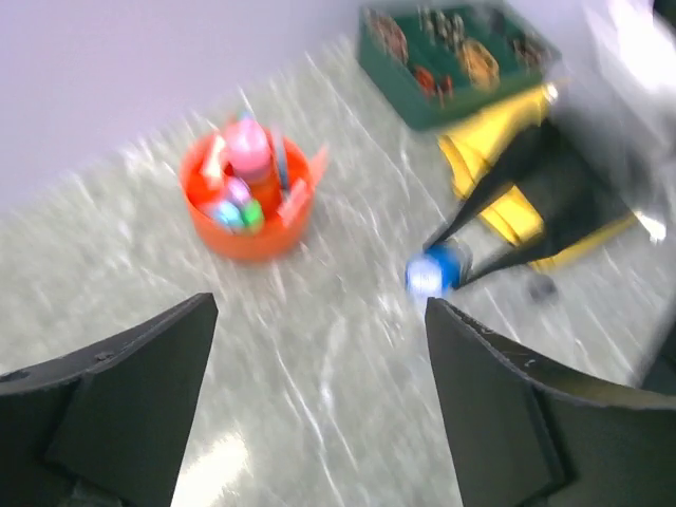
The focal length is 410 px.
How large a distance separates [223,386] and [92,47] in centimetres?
41.4

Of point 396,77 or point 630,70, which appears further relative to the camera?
point 396,77

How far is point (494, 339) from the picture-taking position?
10.0 centimetres

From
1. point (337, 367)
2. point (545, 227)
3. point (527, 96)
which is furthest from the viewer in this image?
point (527, 96)

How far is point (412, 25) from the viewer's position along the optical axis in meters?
0.75

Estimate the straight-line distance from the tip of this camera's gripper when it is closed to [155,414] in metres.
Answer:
0.07

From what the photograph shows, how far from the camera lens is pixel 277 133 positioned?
65.9 cm

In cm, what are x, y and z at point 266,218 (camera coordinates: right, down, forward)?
(-8.0, -4.4, 47.6)

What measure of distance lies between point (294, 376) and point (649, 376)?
1.493ft

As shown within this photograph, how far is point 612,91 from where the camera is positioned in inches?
5.86

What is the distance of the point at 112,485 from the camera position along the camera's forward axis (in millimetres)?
82

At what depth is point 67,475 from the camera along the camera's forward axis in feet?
0.23

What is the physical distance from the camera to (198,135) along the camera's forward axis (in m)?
0.64

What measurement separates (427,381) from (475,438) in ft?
1.37

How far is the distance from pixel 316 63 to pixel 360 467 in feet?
2.18

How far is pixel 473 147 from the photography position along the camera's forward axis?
64.1 cm

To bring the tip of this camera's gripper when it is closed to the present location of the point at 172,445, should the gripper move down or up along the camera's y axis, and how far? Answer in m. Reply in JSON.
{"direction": "down", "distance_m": 0.034}

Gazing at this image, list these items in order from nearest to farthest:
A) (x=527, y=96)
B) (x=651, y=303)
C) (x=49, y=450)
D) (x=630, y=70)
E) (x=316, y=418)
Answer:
(x=49, y=450) → (x=630, y=70) → (x=316, y=418) → (x=651, y=303) → (x=527, y=96)

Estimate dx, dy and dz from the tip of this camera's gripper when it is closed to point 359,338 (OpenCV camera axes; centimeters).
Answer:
(3.4, 8.3, 35.6)

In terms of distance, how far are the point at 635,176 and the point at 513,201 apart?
0.45 metres

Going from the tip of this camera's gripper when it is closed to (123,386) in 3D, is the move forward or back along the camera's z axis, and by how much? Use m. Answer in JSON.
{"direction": "back", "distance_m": 0.064}

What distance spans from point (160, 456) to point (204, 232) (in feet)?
1.28

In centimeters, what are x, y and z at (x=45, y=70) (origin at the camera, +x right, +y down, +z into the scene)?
(-32.0, -20.5, 45.1)

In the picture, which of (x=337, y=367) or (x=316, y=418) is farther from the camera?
(x=337, y=367)

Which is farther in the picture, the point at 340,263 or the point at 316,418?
the point at 340,263

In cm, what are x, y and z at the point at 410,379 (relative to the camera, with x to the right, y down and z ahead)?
(8.7, 14.6, 48.8)

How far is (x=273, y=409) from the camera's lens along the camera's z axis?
0.45 metres
